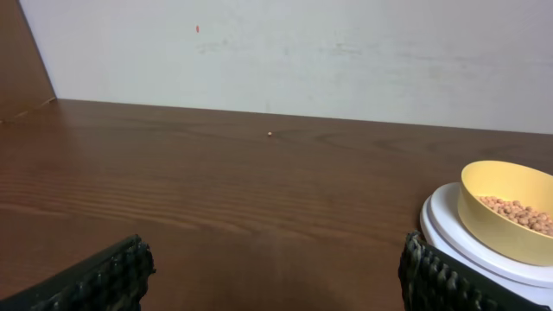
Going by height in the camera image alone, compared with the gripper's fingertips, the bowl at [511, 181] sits higher.
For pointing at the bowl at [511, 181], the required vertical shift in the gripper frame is down.
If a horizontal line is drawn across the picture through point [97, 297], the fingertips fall above it.
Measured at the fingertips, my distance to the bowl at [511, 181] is 340 mm.
